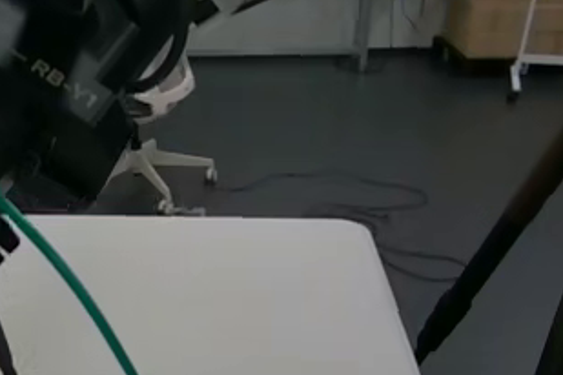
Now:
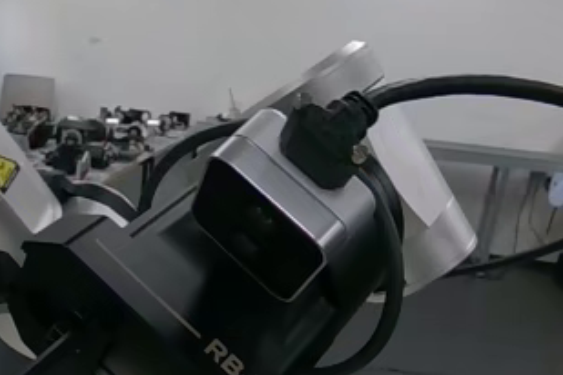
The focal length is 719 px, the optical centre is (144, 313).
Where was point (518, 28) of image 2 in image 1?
out of view
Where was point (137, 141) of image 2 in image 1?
out of view
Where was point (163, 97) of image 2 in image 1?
out of view
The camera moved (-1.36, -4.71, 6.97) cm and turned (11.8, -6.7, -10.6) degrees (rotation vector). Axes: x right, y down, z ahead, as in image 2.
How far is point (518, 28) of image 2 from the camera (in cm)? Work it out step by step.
Match in image 1: out of view, so can't triangulate
Depth ≈ 405.0 cm
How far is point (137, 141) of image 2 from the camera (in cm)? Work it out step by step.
Match in image 1: out of view, so can't triangulate
Depth ≈ 375.9 cm
